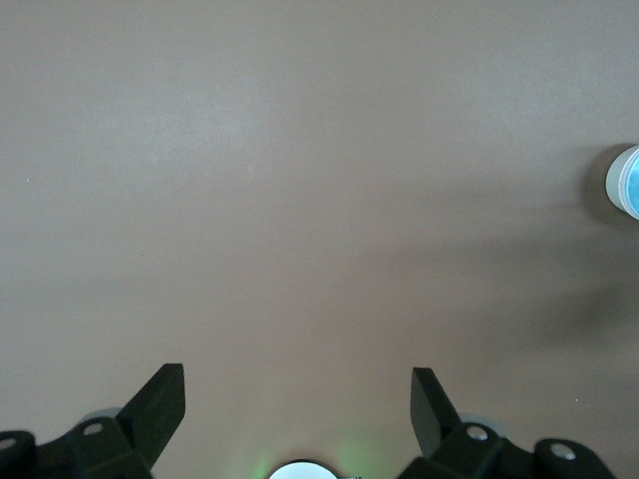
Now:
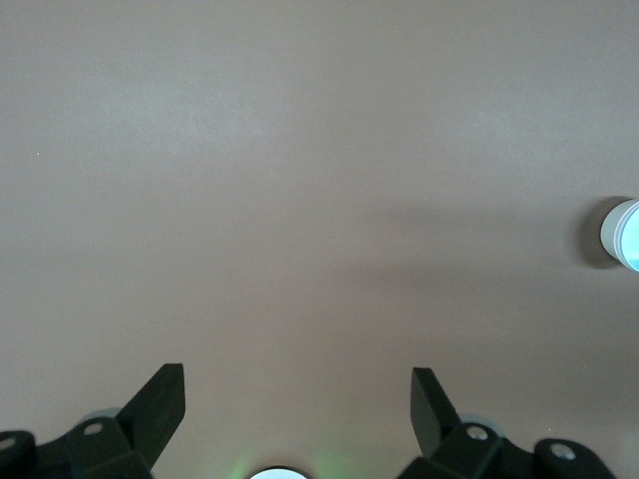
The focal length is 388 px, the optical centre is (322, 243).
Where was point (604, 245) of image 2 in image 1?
[611, 199]
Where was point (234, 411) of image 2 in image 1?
[248, 409]
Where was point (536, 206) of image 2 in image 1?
[530, 166]
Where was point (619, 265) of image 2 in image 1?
[629, 218]
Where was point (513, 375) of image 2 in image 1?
[529, 347]
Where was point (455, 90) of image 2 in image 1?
[426, 56]
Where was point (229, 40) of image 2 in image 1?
[190, 41]
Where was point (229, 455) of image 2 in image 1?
[249, 452]
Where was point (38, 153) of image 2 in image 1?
[28, 179]
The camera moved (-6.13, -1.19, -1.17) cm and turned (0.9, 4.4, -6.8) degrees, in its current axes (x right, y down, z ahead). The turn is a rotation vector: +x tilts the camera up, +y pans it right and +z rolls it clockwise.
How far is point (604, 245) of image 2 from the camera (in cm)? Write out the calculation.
Same point in image 1: (611, 199)
Lens distortion: small
Corrected for the turn = (611, 199) rotated by (-0.9, -4.4, 6.8) degrees = (569, 238)
Shift in x = 569 - 604 = -35 px
Pixels from centre = 569 - 322 = 247 px
Depth = (focal length * move right - pixels from centre * move ahead) / shift = (388 * (-6.13) - 247 * (-1.17)) / (-35) = (-2378.44 - (-288.99)) / (-35) = -2089.45 / (-35) = 59.7 cm
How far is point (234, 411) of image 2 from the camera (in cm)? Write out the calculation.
Same point in image 1: (248, 409)
Lens distortion: small
Corrected for the turn = (248, 409) rotated by (-0.9, -4.4, 6.8) degrees = (196, 408)
Shift in x = 196 - 234 = -38 px
Pixels from centre = 196 - 322 = -126 px
Depth = (focal length * move right - pixels from centre * move ahead) / shift = (388 * (-6.13) - (-126) * (-1.17)) / (-38) = (-2378.44 - 147.42) / (-38) = -2525.86 / (-38) = 66.5 cm
